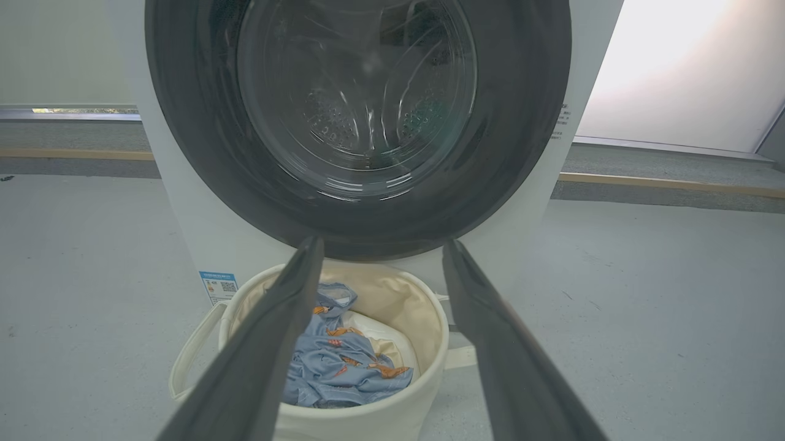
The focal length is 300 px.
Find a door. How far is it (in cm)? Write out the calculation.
Position in the image: (202, 152)
Endpoints: (170, 130), (551, 130)
Size in pixels = 551 - 170 = 381 px
Real size ≈ 46.0 cm
Depth = focal length * real size / size in pixels = 300 * 46.0 / 381 = 36.2 cm
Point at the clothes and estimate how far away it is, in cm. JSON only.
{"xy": [343, 368], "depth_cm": 35.1}
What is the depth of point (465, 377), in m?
0.560
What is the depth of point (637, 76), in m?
1.280
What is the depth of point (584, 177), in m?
1.152
